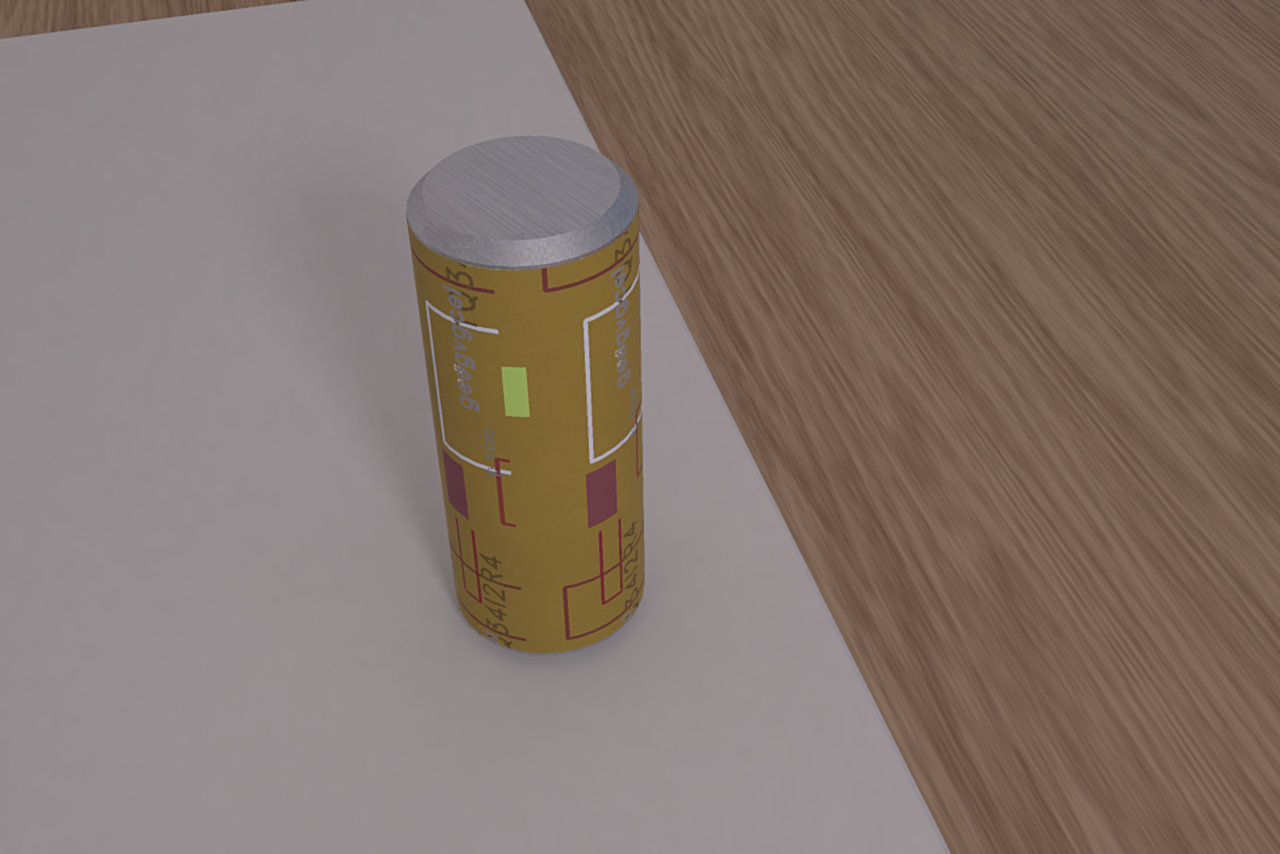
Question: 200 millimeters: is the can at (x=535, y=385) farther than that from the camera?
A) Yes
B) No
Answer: A

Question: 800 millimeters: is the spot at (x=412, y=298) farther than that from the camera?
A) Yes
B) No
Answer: B

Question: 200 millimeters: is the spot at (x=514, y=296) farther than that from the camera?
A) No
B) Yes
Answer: B

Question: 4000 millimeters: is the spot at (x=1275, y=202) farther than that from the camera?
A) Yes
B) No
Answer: B

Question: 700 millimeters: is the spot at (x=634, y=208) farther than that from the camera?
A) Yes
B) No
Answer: B

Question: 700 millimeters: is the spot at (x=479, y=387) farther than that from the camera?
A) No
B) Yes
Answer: A

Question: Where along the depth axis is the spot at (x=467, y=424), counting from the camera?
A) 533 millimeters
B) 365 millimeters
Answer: B

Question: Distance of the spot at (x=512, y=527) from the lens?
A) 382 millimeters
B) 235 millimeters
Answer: A

